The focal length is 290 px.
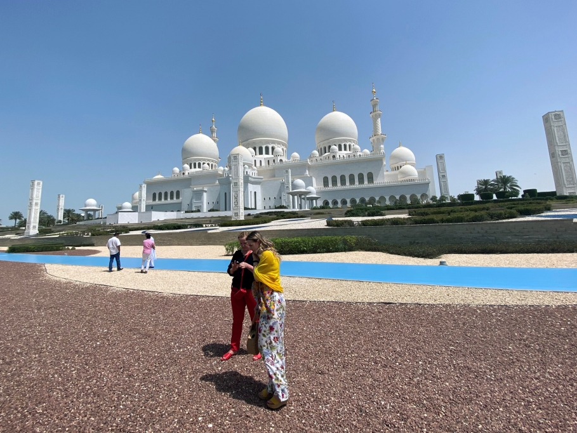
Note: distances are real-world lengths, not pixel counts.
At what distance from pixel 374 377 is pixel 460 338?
1.68 meters

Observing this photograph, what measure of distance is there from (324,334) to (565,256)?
10.8 metres

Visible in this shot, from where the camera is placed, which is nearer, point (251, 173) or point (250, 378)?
point (250, 378)

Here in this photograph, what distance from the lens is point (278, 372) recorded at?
2.62 m

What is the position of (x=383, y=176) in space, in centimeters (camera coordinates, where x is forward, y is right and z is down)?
(4278, 1405, -587)

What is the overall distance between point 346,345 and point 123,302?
474 cm

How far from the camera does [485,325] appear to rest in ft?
14.1

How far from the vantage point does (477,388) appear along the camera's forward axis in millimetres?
2793

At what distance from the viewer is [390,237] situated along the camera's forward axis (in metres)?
13.8

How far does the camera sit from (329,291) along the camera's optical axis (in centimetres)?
650

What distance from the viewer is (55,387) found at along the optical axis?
296 centimetres

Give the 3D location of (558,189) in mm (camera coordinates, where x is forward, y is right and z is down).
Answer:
(34207, 31794, -3177)

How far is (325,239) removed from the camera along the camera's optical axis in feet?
42.9

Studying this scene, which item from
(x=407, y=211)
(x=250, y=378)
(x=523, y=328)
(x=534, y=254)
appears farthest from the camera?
(x=407, y=211)

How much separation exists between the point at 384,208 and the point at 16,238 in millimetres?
36102

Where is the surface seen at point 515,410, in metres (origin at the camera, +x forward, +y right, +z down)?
(2.47, 1.93, 1.65)

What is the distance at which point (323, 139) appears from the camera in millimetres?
49176

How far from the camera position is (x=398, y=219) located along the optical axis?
15.8 m

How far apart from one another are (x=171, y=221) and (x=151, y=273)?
27.0m

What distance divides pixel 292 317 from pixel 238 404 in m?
2.28

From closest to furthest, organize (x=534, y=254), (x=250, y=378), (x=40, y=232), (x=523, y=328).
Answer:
(x=250, y=378)
(x=523, y=328)
(x=534, y=254)
(x=40, y=232)

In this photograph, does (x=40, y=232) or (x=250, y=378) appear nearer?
(x=250, y=378)

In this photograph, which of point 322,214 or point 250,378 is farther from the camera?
point 322,214
